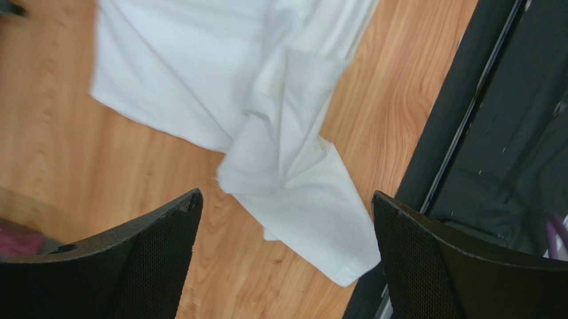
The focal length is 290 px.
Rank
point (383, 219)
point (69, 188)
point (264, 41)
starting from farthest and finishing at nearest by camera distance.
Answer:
point (69, 188) > point (264, 41) > point (383, 219)

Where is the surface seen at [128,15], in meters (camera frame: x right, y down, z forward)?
(-0.137, -0.126, 0.245)

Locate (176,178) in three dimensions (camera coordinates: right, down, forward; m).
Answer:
(-0.119, 0.017, 0.307)

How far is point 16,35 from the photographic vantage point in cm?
29.6

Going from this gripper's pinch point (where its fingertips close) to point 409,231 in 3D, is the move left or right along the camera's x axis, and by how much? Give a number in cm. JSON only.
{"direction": "right", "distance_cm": 4.4}

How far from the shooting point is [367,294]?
313 mm

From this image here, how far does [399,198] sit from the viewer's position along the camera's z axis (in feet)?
0.95

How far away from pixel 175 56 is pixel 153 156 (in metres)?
0.11

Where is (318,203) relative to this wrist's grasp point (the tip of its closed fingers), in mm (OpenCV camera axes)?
(31, 22, 140)

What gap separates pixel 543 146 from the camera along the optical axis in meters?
0.26

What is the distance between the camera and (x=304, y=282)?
31.4 centimetres

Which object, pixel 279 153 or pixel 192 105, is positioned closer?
pixel 279 153

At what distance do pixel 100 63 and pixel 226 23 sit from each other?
0.13 m

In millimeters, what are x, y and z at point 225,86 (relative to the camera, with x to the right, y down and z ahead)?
(-57, -70, 264)

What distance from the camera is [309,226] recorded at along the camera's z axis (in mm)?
295

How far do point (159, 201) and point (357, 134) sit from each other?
0.22 metres

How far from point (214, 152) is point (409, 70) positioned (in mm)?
206

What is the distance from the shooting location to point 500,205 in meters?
0.28

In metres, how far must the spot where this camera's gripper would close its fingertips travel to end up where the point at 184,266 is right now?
0.06

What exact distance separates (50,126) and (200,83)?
0.19 m

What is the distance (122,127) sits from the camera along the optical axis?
303 mm

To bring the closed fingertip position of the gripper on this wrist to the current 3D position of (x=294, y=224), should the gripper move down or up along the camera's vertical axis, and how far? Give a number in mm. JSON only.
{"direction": "down", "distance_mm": 45}

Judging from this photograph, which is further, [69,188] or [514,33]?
[69,188]

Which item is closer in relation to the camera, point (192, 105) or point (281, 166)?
point (281, 166)

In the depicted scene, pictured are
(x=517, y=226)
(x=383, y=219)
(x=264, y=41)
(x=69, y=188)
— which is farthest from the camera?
(x=69, y=188)

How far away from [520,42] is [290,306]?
0.34 meters

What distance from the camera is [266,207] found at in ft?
0.97
